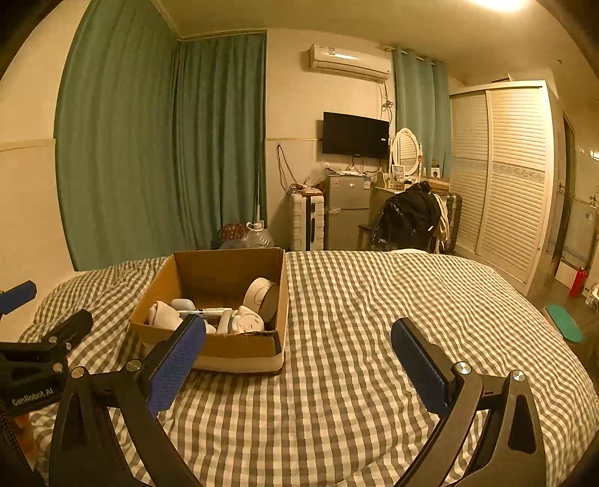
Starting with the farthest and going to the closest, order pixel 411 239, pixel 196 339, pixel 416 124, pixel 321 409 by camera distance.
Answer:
pixel 416 124, pixel 411 239, pixel 321 409, pixel 196 339

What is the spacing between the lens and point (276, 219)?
2382 mm

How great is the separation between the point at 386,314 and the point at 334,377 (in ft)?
0.585

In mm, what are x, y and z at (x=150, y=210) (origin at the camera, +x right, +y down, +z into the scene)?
(-1144, -312, 1492)

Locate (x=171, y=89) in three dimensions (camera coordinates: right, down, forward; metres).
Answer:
(-1.276, -1.612, 1.616)

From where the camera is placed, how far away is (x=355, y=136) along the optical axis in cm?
212.1

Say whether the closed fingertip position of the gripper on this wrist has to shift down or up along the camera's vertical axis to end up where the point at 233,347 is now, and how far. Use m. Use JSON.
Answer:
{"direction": "down", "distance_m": 0.084}

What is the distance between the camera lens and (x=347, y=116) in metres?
2.023

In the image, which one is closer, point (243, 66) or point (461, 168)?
point (243, 66)

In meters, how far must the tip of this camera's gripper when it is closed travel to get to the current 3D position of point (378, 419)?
0.214

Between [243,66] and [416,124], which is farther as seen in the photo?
[416,124]

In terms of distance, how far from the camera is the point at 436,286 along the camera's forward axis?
1.655 ft

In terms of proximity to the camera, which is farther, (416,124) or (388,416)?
(416,124)

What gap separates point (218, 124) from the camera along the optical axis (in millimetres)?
1999

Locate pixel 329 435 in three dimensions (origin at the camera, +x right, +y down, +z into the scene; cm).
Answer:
(3.6, 21.7, 20.7)

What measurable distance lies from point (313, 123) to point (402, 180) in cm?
109.9

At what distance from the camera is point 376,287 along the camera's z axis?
51.1 centimetres

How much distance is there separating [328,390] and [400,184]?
231.8cm

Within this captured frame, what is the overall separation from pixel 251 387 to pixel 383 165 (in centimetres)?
251.2

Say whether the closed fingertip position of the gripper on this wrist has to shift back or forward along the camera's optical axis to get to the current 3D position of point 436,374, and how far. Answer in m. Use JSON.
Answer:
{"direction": "back", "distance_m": 0.066}

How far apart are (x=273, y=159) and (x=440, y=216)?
5.302ft

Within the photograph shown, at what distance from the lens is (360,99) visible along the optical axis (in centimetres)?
203.4

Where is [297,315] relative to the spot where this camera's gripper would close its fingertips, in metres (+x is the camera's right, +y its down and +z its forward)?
(-0.004, 0.082, 0.290)

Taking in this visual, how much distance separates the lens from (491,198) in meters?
1.801

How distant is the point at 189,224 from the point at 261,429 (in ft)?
7.685

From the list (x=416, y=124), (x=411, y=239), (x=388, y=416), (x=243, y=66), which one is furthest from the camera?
(x=416, y=124)

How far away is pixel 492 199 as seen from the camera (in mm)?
1784
